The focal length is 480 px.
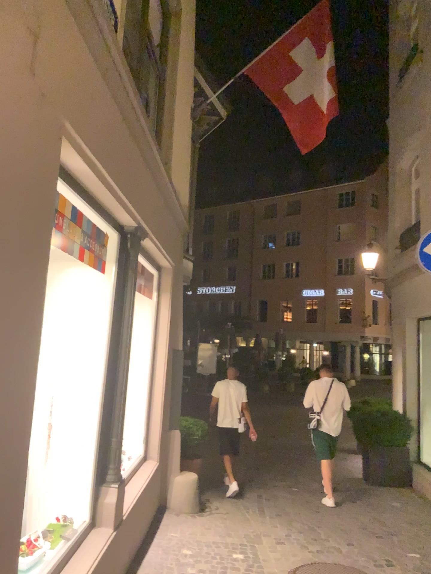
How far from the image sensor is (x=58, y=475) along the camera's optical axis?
350cm

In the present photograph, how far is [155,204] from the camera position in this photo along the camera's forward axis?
4.20 meters

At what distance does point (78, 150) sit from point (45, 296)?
5.50 ft

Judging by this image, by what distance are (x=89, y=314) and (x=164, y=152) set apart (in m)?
1.68

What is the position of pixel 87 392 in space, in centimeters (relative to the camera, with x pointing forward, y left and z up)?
(357, 95, -83)

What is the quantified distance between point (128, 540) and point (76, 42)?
3659mm

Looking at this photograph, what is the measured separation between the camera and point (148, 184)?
3.80m

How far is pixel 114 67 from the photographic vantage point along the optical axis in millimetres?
2568

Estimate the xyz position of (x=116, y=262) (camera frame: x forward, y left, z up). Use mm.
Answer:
(3783, 771, 145)

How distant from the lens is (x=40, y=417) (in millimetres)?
3527

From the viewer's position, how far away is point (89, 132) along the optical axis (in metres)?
2.44

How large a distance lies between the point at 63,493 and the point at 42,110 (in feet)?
9.16

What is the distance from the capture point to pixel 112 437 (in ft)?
12.0

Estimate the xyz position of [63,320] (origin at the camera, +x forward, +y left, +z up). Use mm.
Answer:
(3645, 1152, -303)

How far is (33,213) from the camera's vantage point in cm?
177

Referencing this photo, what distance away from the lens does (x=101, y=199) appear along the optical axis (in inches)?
117
